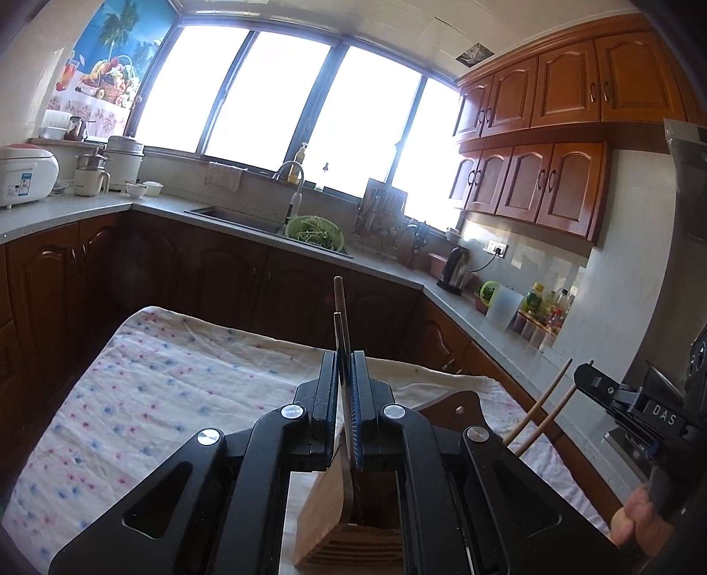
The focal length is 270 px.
Which has the larger distance to the camera, pixel [180, 400] or the green colander located at [315, 233]?
[A] the green colander located at [315, 233] [B] pixel [180, 400]
A

Which has the larger distance to the camera, the cloth-covered table located at [168, 385] or the kettle located at [454, 270]?
[A] the kettle [B] the cloth-covered table
A

Which has the larger distance to the camera, the dark wooden board located at [460, 412] or the dish rack located at [380, 212]?
[A] the dark wooden board [B] the dish rack
B

Which has the larger distance to the camera, pixel [262, 297] or pixel [450, 150]?
[A] pixel [450, 150] [B] pixel [262, 297]
A

Which has the larger distance to the camera, pixel [299, 504] or pixel [467, 136]?
[A] pixel [299, 504] [B] pixel [467, 136]
B

Which has the larger distance to the camera, pixel [138, 199] or pixel [381, 420]?
[A] pixel [138, 199] [B] pixel [381, 420]
A

